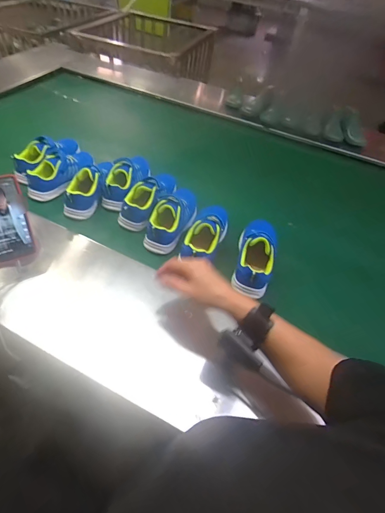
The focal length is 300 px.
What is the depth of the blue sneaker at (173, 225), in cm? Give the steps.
Edge pixels: (189, 190), (148, 251)
Actual size across the view ~ 17.7 cm
Size in pixels = sqrt((189 - 148)**2 + (251 - 190)**2) = 73 px
Distance from the camera = focal length * actual size / size in pixels = 300 * 17.7 / 73 = 72.7 cm
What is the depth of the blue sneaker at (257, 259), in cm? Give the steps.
Edge pixels: (263, 220), (248, 295)
Actual size across the view ~ 17.1 cm
Size in pixels = sqrt((263 - 248)**2 + (295 - 220)**2) = 76 px
Distance from the camera = focal length * actual size / size in pixels = 300 * 17.1 / 76 = 67.5 cm
